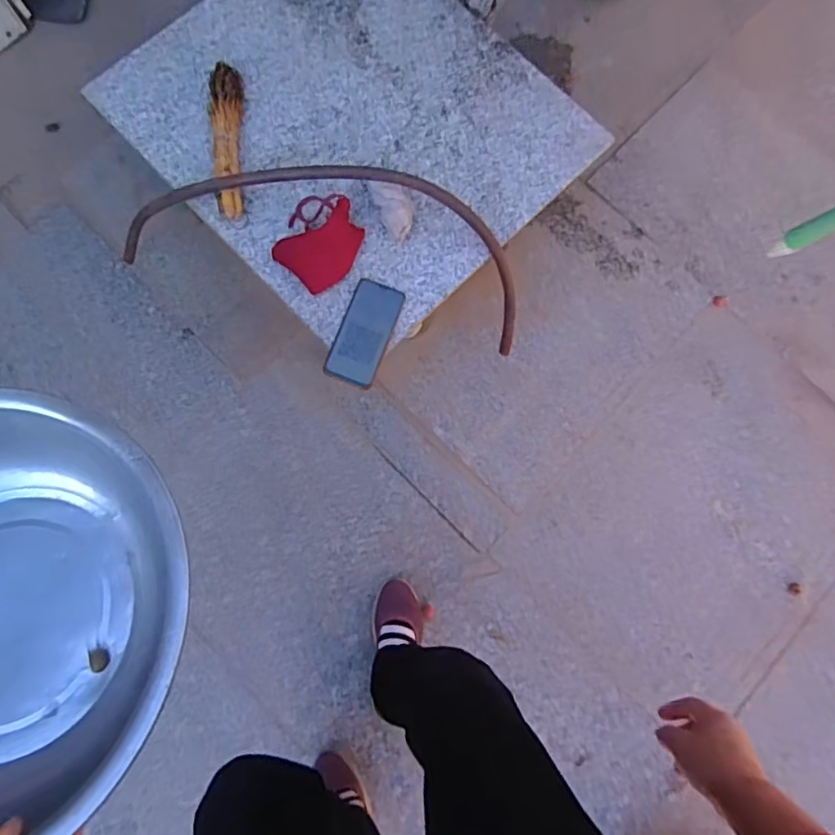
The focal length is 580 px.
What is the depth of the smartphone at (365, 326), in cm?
87.4
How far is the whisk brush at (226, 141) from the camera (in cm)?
92.6
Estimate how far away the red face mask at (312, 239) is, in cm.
88.8
